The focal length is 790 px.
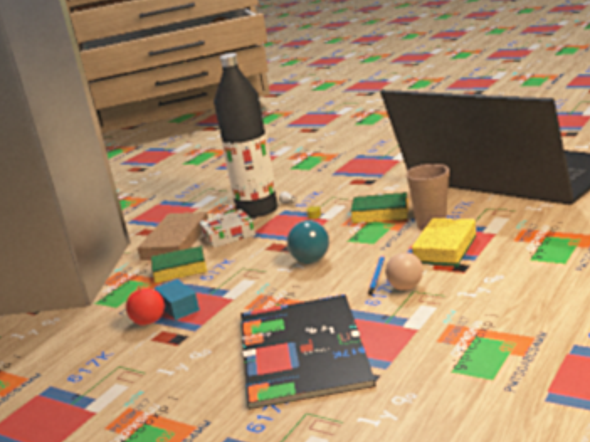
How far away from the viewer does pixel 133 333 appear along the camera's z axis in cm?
121.2

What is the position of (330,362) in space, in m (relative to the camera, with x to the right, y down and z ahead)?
(0.047, 0.186, 1.034)

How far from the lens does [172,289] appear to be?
49.47 inches

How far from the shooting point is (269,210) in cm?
157.8

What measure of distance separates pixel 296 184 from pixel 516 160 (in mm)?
496

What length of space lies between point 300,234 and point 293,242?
18 mm

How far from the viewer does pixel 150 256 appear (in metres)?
1.459

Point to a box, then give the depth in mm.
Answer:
(179, 299), 1222 mm

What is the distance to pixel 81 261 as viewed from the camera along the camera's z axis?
4.299 feet

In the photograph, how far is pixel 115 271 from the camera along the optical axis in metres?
1.442

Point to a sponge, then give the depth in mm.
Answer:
(179, 264), 1361 mm

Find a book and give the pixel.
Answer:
(303,352)

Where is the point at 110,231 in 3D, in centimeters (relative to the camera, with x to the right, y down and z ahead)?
(-34.3, 1.9, 145.9)

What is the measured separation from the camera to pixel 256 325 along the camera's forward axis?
1155 mm

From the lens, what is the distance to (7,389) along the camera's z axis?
1.116m

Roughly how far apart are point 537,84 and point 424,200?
3.009 feet
